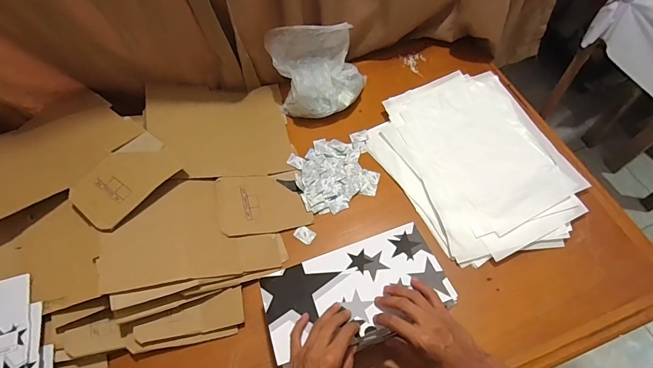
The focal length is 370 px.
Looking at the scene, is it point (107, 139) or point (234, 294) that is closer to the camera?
point (234, 294)

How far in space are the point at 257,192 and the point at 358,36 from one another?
1.506 ft

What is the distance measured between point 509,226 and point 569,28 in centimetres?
147.7

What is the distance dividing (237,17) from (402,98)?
1.331 ft

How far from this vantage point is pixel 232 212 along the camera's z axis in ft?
2.476

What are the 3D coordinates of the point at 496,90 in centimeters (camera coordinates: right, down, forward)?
(39.8, -22.0, 87.6)

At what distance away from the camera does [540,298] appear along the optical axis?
0.669 metres

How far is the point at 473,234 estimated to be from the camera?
705 millimetres

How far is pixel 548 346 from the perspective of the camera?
639 millimetres

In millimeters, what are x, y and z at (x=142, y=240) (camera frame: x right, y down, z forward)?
(-328, 101, 666)

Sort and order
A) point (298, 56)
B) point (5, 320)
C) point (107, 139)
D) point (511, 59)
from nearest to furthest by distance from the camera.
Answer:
point (5, 320)
point (107, 139)
point (298, 56)
point (511, 59)

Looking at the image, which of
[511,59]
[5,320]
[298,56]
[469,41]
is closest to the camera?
[5,320]

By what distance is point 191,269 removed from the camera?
66.4cm

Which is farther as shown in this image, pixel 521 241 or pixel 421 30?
pixel 421 30

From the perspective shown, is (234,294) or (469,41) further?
(469,41)

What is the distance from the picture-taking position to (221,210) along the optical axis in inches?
29.51

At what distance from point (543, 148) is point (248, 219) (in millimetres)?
633

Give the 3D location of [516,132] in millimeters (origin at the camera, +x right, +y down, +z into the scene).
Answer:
(414, -112, 814)

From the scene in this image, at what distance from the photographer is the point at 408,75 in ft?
3.143

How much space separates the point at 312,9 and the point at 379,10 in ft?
0.553

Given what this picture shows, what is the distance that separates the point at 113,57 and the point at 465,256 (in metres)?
0.806

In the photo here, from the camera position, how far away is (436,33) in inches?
38.61

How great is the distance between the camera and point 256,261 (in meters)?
0.720
